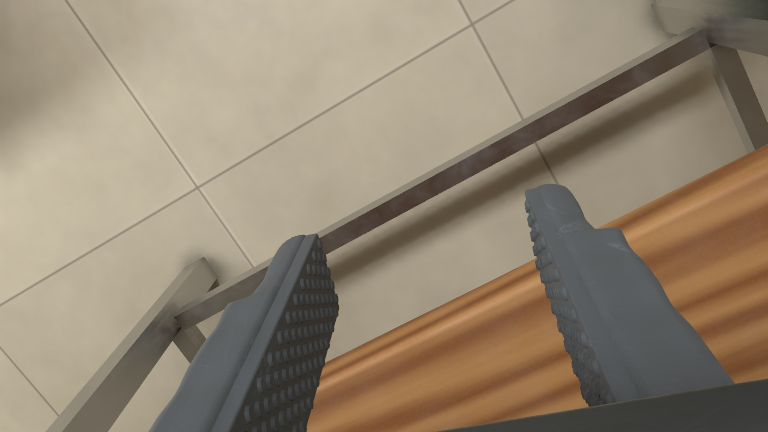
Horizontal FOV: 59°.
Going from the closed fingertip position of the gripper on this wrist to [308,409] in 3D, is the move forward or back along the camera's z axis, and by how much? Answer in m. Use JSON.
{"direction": "back", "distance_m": 0.040}

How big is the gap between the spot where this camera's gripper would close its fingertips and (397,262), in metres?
1.149

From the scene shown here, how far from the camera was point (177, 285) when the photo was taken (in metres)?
1.244

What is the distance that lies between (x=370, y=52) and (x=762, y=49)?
2.058 feet

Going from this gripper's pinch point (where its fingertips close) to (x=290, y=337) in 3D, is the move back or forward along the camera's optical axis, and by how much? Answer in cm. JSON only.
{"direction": "back", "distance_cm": 4.4}

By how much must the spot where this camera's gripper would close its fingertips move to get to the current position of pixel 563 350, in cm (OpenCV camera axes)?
(11.4, 8.5, 28.8)

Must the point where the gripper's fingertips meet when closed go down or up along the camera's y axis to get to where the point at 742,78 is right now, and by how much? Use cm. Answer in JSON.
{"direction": "up", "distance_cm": 20.6}

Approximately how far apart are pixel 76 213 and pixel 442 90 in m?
0.764

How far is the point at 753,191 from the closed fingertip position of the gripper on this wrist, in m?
0.328

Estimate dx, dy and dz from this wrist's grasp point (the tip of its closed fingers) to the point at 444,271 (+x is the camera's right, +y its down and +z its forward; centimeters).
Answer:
(10.8, 10.0, 114.6)

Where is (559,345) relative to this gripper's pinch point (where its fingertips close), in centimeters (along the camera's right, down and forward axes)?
(11.1, 8.1, 28.7)

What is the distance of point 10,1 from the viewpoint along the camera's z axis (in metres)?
1.210

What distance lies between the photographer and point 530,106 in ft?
3.971

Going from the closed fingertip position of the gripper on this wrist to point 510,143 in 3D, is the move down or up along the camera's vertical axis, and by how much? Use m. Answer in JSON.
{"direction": "up", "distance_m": 0.119}

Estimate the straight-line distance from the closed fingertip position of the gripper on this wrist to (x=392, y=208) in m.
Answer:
0.876

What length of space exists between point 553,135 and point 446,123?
0.642 feet

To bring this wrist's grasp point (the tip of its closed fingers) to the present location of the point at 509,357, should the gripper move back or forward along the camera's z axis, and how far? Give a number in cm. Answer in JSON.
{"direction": "forward", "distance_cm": 29.3}

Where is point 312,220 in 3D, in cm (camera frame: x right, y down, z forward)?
(-14.0, 0.9, 131.3)

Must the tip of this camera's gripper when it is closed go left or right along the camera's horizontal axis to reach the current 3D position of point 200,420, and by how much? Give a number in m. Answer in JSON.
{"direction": "left", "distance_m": 0.041}

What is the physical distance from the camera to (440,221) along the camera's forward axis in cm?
129.6
